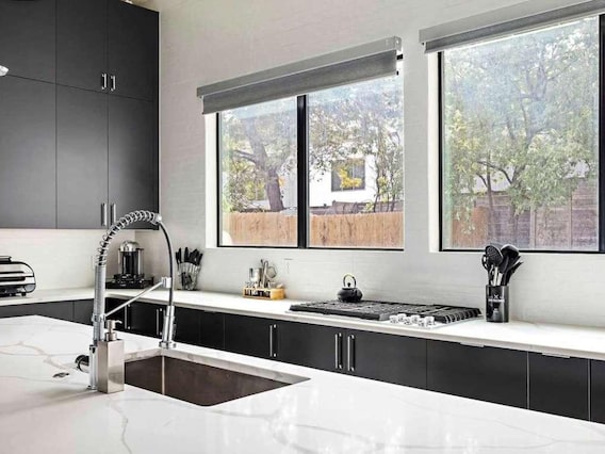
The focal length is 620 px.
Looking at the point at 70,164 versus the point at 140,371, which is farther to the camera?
the point at 70,164

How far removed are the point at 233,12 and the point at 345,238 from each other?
1.89 metres

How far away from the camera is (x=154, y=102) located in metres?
5.01

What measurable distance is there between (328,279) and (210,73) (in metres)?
1.88

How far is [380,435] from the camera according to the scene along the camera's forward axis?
1.28 metres

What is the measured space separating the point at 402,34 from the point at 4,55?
102 inches

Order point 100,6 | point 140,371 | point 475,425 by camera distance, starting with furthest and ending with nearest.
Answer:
point 100,6
point 140,371
point 475,425

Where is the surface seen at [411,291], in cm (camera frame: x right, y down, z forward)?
(60, 36, 347)

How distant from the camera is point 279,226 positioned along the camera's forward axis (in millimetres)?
4302

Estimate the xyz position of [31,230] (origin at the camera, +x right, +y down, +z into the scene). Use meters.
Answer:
(-2.02, 0.03, 4.61)

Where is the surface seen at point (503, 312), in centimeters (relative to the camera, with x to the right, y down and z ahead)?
(95, 40, 296)

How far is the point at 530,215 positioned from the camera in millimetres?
3145

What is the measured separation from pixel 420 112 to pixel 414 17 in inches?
20.9

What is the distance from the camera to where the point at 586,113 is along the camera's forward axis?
296 cm

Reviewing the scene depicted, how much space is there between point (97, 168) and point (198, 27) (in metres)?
1.33

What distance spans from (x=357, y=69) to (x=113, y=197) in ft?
6.98

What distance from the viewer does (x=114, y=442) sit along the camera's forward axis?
4.04 ft

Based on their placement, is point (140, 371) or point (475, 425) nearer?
point (475, 425)

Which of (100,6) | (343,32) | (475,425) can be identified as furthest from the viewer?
(100,6)

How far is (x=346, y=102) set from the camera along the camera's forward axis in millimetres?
3923

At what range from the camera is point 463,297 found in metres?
3.26

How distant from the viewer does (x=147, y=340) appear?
2.36 m
